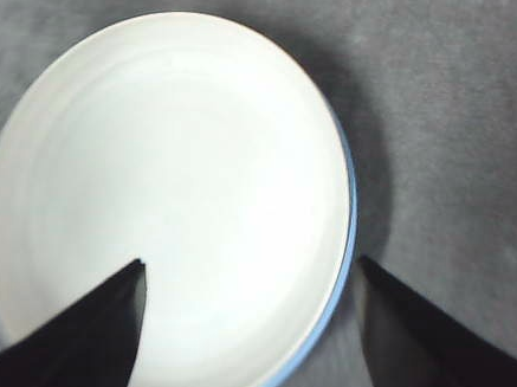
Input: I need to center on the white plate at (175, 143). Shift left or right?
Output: Left.
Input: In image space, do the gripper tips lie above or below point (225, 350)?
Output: Above.
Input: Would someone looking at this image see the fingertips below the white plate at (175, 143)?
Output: Yes.
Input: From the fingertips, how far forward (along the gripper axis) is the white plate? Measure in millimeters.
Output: 172 millimeters.
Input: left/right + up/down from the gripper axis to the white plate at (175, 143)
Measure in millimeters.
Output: 40 millimeters to the left / 33 millimeters down.
